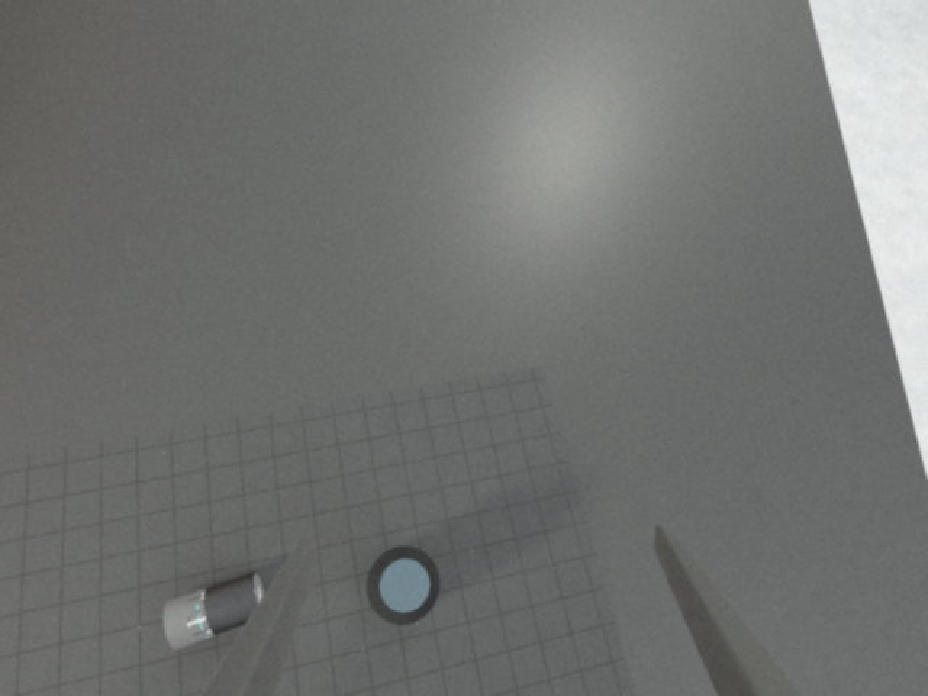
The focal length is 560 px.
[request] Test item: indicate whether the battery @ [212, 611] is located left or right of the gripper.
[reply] left
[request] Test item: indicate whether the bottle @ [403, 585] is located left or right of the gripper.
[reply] left
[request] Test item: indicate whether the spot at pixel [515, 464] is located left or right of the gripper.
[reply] right
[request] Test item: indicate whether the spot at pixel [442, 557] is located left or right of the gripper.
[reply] left
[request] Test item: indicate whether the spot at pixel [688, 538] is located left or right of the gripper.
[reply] right
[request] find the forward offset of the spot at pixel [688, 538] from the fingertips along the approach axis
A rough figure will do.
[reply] 32 cm
